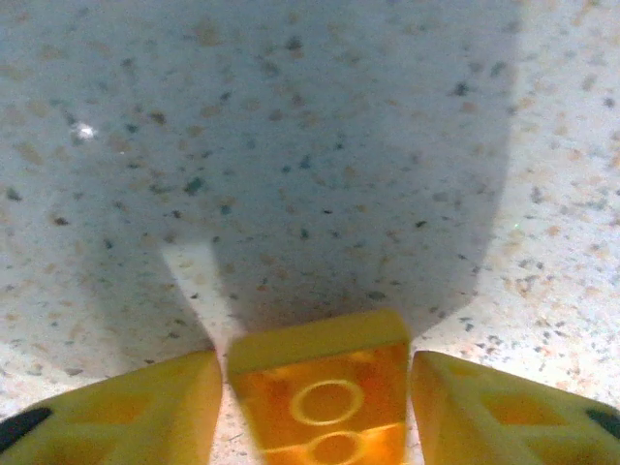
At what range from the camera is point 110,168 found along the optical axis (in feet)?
0.215

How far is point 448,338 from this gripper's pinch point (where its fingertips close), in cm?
3.6

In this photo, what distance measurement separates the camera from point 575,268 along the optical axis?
0.304ft

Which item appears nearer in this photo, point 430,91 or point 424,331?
point 430,91

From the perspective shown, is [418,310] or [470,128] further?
[418,310]

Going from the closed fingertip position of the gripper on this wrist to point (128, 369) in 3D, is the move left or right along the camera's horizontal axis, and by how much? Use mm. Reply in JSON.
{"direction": "left", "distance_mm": 45}

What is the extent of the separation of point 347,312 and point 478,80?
5.6cm

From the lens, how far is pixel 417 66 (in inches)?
2.51

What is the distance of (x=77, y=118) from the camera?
6.1 centimetres

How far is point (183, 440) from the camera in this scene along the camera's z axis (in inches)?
2.62

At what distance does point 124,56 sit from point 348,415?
3.31 inches

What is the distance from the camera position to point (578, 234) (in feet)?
0.286

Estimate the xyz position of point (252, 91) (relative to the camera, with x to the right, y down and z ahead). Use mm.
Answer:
(-10, -23, 63)

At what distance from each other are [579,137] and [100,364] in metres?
0.116

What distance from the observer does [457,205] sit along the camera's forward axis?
0.259 ft

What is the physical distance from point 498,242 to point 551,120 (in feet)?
0.091

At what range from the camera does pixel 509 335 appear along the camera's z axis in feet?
0.334

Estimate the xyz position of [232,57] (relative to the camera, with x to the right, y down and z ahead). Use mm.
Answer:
(-12, -28, 60)

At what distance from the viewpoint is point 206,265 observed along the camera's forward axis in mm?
78

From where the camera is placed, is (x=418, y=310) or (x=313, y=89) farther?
(x=418, y=310)

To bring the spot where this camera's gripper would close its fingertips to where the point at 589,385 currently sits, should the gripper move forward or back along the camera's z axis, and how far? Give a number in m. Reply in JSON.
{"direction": "forward", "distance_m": 0.026}

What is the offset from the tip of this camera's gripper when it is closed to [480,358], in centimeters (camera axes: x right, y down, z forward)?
(4.6, 0.1, 1.2)

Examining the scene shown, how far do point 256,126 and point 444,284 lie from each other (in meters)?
0.057

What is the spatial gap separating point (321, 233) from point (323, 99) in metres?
0.027

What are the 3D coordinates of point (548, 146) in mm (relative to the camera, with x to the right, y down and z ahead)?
(48, -17, 75)
